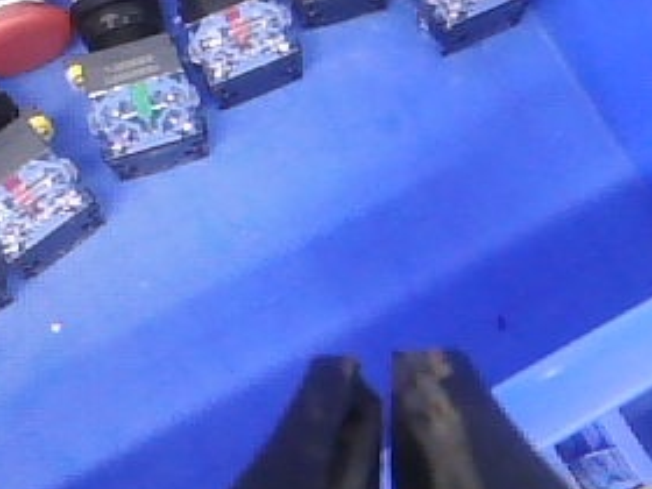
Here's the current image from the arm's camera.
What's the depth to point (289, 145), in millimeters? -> 399 millimeters
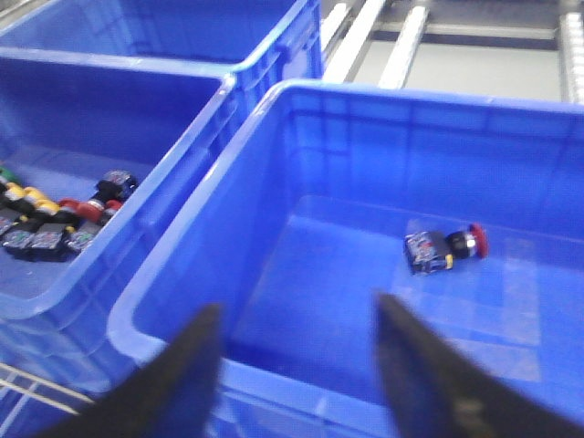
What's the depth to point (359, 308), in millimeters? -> 457 millimeters
